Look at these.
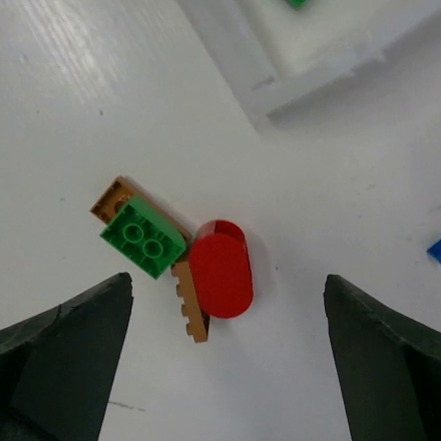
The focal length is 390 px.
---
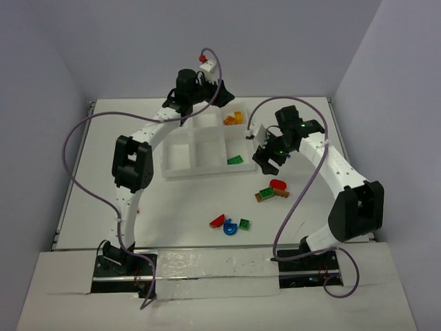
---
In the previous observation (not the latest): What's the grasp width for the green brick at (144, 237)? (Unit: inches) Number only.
1.9
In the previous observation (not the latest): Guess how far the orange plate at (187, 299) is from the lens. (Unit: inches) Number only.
10.6
